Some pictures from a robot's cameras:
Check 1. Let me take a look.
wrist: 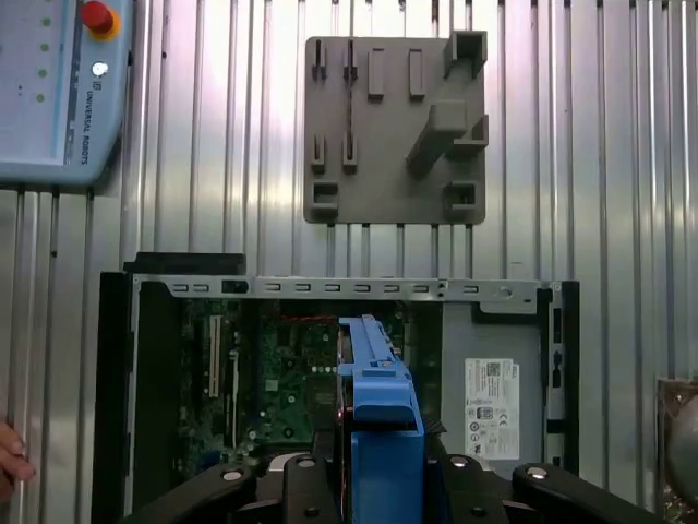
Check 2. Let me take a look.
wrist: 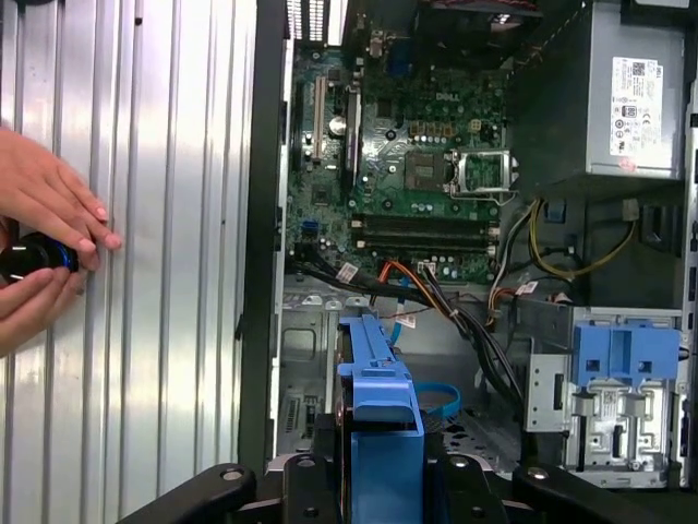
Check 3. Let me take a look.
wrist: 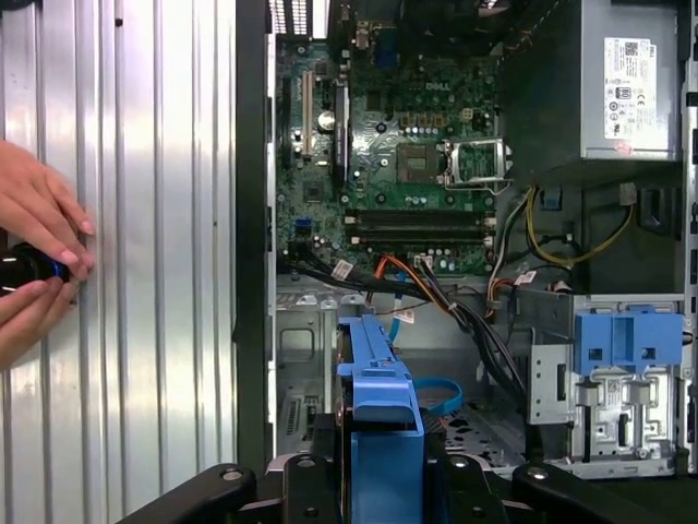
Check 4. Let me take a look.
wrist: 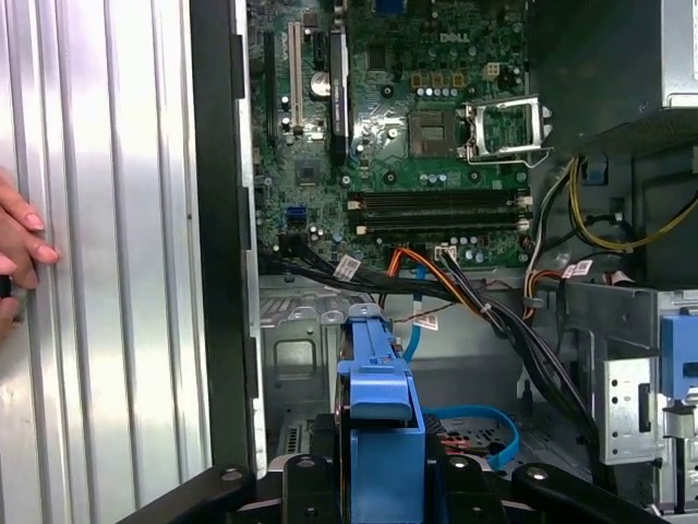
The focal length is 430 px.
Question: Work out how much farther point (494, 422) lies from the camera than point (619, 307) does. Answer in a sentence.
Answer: Relative to the camera, point (494, 422) is deeper than point (619, 307) by 12.8 cm.

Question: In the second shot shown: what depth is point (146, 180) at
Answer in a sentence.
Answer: Point (146, 180) has a depth from the camera of 46.7 cm.

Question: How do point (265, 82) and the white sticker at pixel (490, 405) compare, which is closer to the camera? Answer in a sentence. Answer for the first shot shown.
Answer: Comparing how far point (265, 82) and the white sticker at pixel (490, 405) are from the camera, the nearer is the white sticker at pixel (490, 405).

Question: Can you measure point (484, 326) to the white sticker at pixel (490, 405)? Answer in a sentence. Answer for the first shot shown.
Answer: Between point (484, 326) and the white sticker at pixel (490, 405), the distance is 6.2 cm.

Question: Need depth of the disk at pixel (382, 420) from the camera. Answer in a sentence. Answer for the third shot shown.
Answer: The distance from the camera to the disk at pixel (382, 420) comes out to 12.7 cm.

